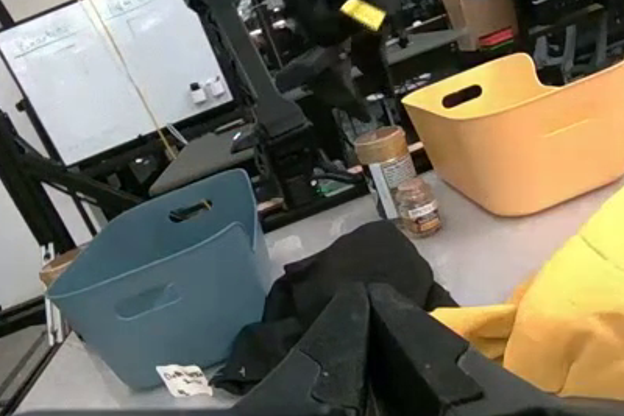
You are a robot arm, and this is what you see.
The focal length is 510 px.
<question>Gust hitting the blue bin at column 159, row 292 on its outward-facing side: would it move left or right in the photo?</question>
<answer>Right</answer>
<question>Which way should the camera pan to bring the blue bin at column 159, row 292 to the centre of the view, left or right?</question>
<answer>Left</answer>
